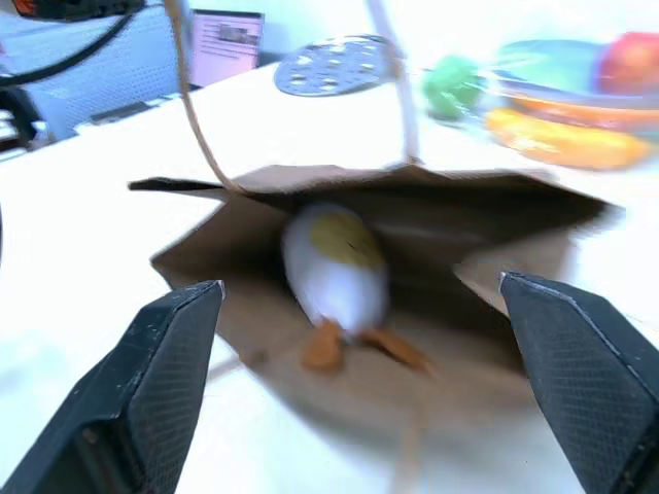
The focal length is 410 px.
Distance of the point at <335, 463> from the lens? Answer: 0.207 meters.
closest to cam between the point at <275, 477> and the white-yellow egg plush at <336, 263>? Answer: The point at <275, 477>.
In this picture, how far from the camera is the point at <547, 97>? Answer: 0.418 meters.
Note to self: check how much farther the point at <302, 71> is from the camera than the point at <395, 477>. Answer: 0.500 meters.
